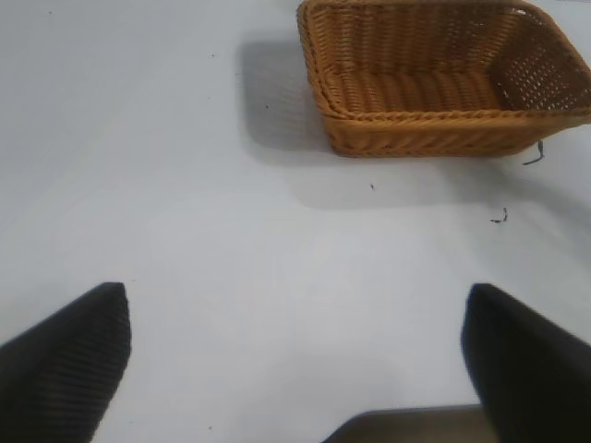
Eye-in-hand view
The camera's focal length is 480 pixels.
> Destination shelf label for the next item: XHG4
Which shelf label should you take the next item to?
Shelf label XHG4
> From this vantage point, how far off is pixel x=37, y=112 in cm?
43.4 centimeters
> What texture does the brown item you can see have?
A woven texture
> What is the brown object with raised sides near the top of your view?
It is a wicker-style basket.
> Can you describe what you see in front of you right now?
I see a mostly bare white surface with an empty brown woven basket near the top right. There are a couple of small dark marks on the surface near the basket. Dark, blurry shapes that look like my gripper's fingers show at the lower left and lower right.
